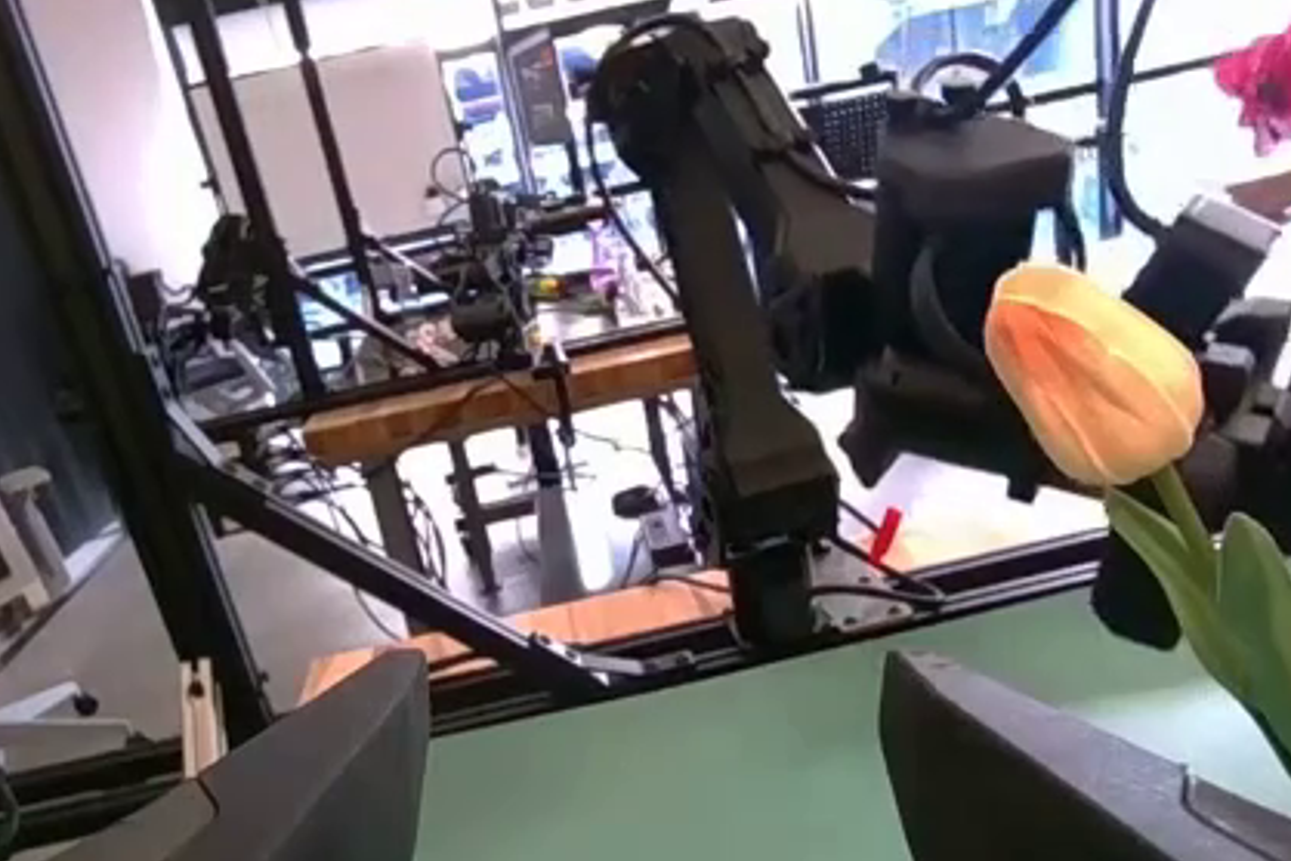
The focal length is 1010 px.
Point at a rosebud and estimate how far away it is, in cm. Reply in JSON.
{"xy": [1094, 368], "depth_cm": 18.7}
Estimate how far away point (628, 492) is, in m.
2.859
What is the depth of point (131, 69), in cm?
349.2
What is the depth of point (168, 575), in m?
0.612
